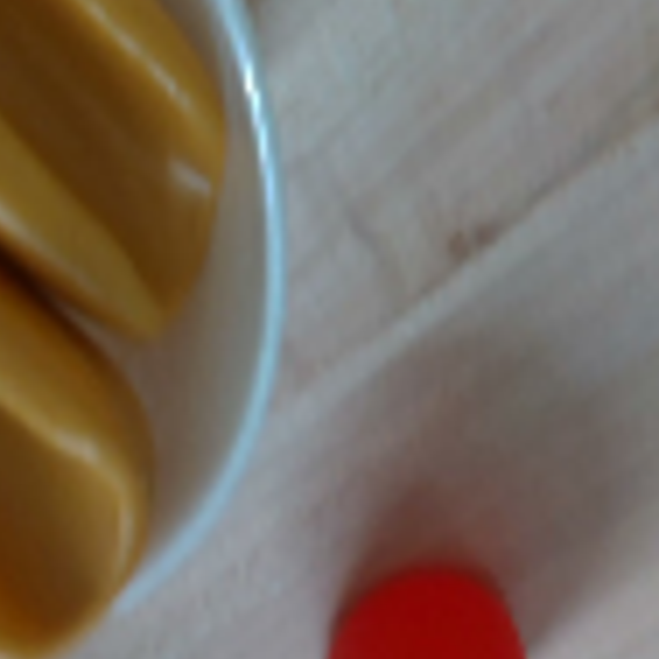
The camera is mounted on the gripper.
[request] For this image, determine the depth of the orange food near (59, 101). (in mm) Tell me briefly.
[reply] 134 mm.
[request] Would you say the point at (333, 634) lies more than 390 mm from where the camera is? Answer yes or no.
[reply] no
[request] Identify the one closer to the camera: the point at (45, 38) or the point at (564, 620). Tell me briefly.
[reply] The point at (45, 38) is closer.
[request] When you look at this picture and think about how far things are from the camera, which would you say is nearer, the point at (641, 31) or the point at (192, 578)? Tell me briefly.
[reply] The point at (641, 31), by the look of it.
